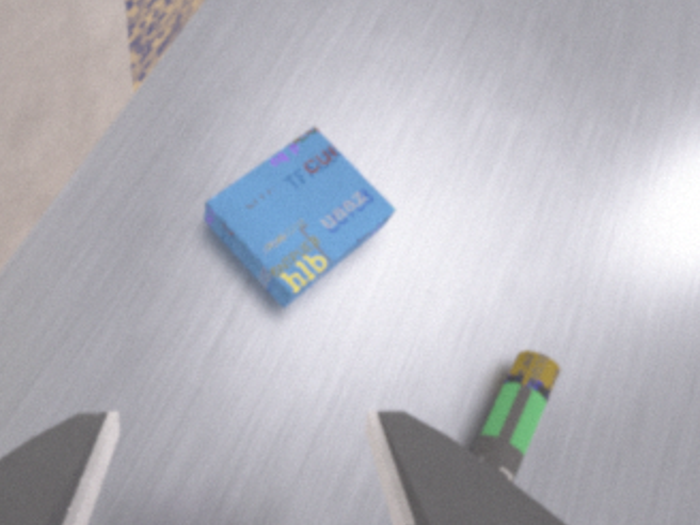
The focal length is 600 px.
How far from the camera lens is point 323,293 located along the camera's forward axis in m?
0.307

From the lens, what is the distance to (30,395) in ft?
0.817

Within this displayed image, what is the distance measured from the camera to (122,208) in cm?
29.5

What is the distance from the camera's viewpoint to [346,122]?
0.353 meters

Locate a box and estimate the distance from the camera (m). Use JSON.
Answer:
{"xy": [297, 214], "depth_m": 0.298}

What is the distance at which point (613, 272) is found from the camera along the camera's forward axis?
1.187 ft

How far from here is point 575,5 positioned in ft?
1.452

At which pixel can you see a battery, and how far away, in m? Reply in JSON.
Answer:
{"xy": [517, 412], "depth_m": 0.288}

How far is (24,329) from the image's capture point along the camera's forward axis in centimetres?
25.9
